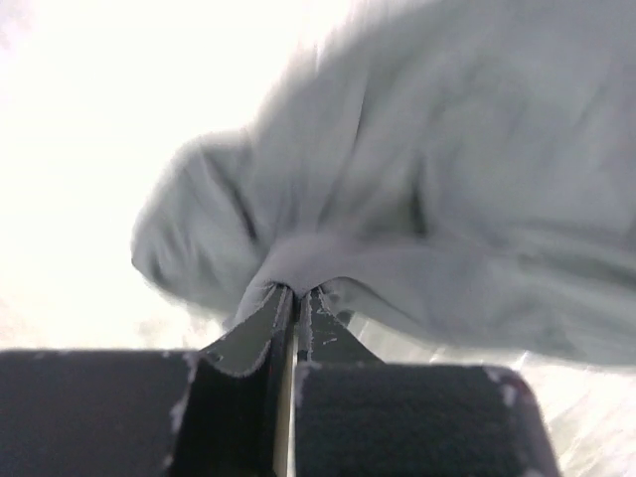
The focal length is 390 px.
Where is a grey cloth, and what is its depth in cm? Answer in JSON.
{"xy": [442, 179], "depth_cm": 28.9}
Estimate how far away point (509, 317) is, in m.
0.318
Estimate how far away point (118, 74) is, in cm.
24.3
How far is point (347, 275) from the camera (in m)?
0.263
